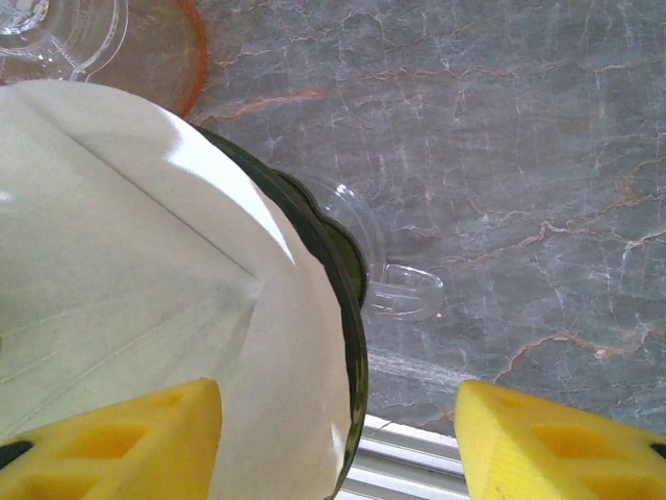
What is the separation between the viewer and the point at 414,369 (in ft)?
0.837

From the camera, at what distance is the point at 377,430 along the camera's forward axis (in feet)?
0.859

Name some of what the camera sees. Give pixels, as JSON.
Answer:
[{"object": "white coffee filter", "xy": [135, 272]}]

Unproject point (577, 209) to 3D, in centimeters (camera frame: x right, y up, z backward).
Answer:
(13.8, 2.1, -23.2)

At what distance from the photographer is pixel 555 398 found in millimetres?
245

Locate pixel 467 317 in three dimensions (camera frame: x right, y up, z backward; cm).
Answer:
(7.9, -4.3, -24.7)

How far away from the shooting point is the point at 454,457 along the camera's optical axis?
25.6 cm

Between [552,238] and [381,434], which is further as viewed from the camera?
[381,434]

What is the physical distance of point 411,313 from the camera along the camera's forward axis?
25.1 cm

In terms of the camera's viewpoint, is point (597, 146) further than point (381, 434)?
No

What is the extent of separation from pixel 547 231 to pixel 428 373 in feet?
0.365

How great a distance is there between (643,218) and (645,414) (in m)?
0.116

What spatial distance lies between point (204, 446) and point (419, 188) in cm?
19.2

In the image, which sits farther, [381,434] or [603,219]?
[381,434]

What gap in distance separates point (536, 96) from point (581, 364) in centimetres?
15.9

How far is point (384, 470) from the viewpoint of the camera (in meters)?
0.265

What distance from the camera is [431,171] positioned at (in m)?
0.240

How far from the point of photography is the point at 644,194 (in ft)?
0.744
